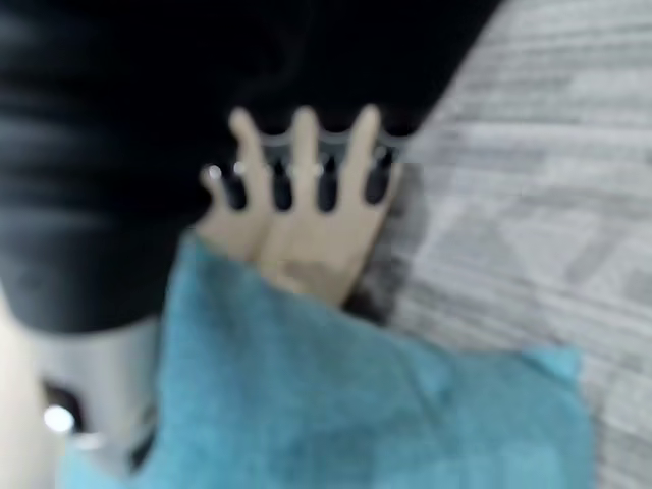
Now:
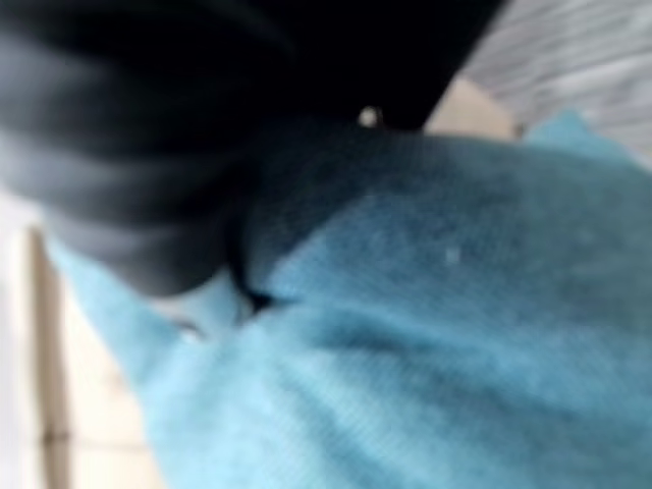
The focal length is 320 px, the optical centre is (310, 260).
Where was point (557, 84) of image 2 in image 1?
[466, 129]
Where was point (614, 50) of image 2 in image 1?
[541, 104]
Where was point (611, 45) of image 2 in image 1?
[540, 97]
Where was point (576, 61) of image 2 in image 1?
[493, 107]
